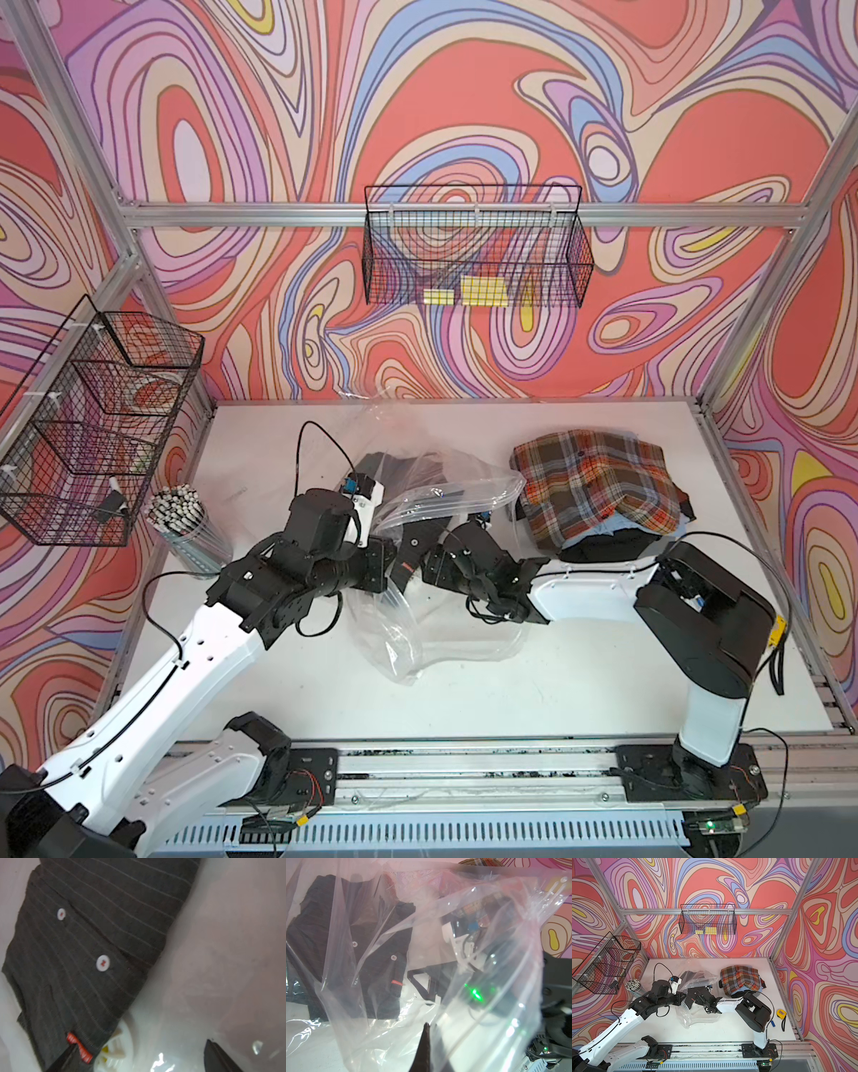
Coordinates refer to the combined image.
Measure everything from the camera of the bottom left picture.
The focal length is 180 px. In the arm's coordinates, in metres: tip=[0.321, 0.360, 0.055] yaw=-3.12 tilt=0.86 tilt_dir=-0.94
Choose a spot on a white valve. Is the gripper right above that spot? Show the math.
White valve: pixel (113, 1056)
Spot straight below the gripper: (173, 1039)
Gap right in the picture ≈ -0.051 m
Gap up in the picture ≈ -0.017 m
Picture right, in the arm's axes = (cos(yaw), sin(yaw)) = (cos(-3.12), sin(-3.12)) = (-1.000, -0.022)
Picture up, in the arm's axes = (-sin(yaw), cos(yaw)) = (0.022, -1.000)
Move = gap right · picture right + gap up · picture up = -0.051 · (-1.000, -0.022) + (-0.017) · (0.022, -1.000) = (0.051, 0.018) m
New position = tip + move = (0.321, 0.360) + (0.051, 0.018) = (0.372, 0.378) m
Length of the move = √(0.051² + 0.018²) = 0.054 m
Lined up (within 0.02 m)? 0.054 ≥ 0.02, so no
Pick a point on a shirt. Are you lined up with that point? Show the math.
Shirt: pixel (109, 904)
Spot straight below the gripper: (173, 1039)
Gap right in the picture ≈ -0.046 m
Gap up in the picture ≈ 0.099 m
Picture right, in the arm's axes = (cos(yaw), sin(yaw)) = (cos(-3.12), sin(-3.12)) = (-1.000, -0.022)
Picture up, in the arm's axes = (-sin(yaw), cos(yaw)) = (0.022, -1.000)
Move = gap right · picture right + gap up · picture up = -0.046 · (-1.000, -0.022) + 0.099 · (0.022, -1.000) = (0.048, -0.098) m
New position = tip + move = (0.321, 0.360) + (0.048, -0.098) = (0.369, 0.262) m
Length of the move = √(0.048² + (-0.098)²) = 0.109 m
Lined up (within 0.02 m)? 0.109 ≥ 0.02, so no
